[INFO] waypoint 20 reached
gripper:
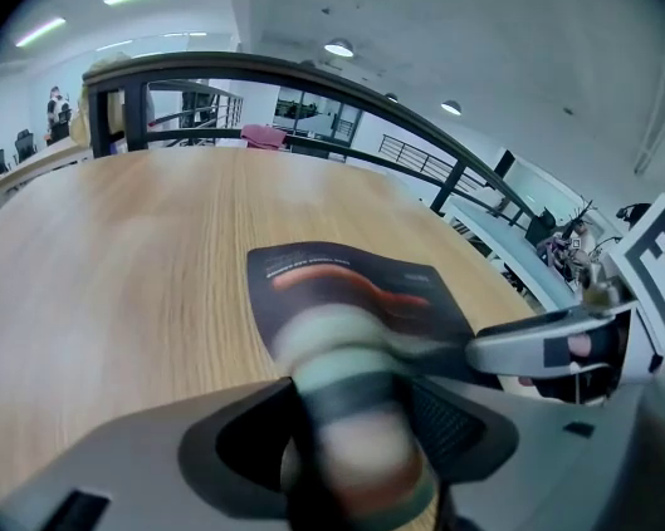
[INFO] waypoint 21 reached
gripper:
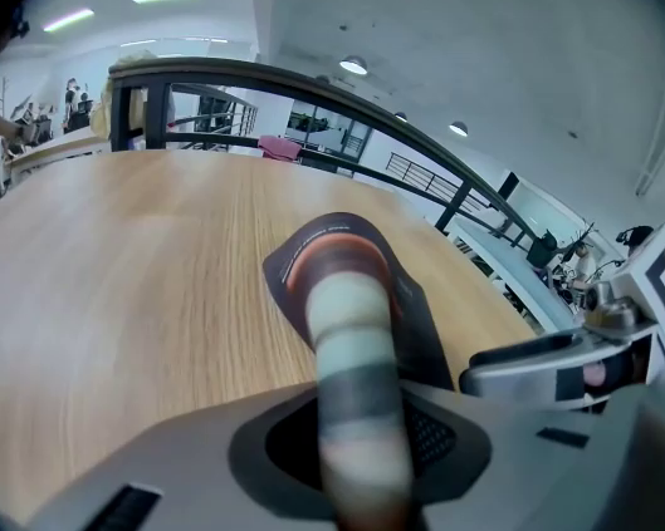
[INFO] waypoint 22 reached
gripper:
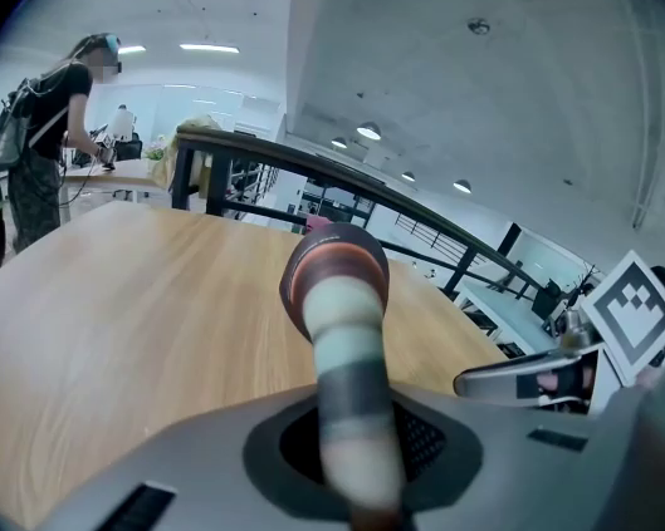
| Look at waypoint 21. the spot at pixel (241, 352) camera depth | 0.107 m |
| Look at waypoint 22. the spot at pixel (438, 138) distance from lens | 3.992 m |
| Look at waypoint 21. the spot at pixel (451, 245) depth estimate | 0.449 m |
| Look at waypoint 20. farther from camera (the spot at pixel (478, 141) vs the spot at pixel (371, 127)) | The spot at pixel (371, 127) |
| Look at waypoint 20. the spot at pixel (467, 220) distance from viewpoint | 0.784 m |
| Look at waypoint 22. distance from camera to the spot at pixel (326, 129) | 5.617 m |
